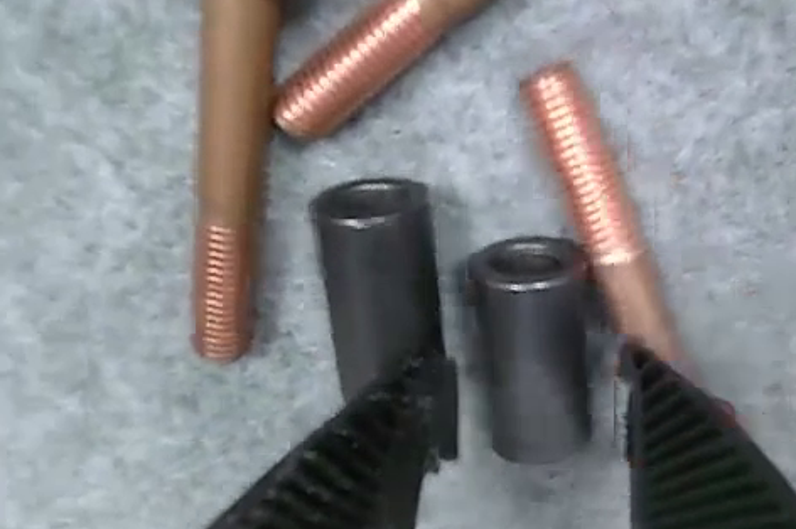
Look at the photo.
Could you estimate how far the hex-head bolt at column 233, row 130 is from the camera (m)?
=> about 0.106 meters
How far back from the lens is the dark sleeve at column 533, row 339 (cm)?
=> about 11.3 centimeters
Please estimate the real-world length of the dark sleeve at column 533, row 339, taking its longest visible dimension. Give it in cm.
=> about 3.7 centimeters
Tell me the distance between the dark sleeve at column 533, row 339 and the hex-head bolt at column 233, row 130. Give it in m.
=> about 0.052 meters
